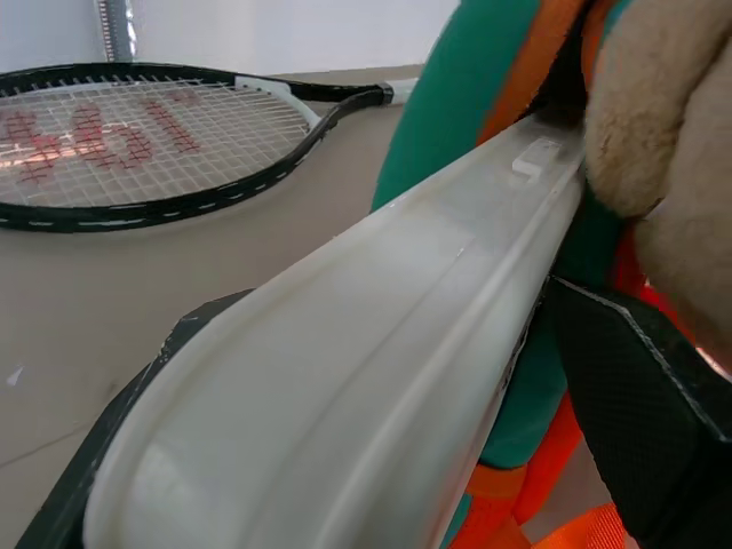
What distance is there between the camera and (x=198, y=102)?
1.680ft

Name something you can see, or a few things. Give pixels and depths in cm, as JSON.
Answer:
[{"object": "white box", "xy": [378, 332], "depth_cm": 6.5}]

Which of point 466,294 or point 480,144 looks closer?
point 466,294

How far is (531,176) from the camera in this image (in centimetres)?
9.1

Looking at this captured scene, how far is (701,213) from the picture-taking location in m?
0.07

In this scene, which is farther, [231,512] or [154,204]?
[154,204]

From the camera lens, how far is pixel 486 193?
0.281 ft

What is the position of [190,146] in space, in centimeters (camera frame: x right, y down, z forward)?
(-17.0, -12.6, 43.7)

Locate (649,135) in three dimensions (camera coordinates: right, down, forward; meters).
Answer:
(0.052, -0.026, 0.082)

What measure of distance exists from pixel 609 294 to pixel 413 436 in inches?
1.65

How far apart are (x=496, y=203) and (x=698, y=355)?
0.129 ft

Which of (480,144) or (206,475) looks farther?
(480,144)

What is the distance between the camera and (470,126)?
107 millimetres

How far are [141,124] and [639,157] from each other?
1.576ft

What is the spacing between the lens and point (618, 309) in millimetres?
71

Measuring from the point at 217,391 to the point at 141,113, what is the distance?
49.4 centimetres

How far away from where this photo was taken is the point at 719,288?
7.7cm

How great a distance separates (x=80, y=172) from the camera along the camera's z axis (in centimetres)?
37.5
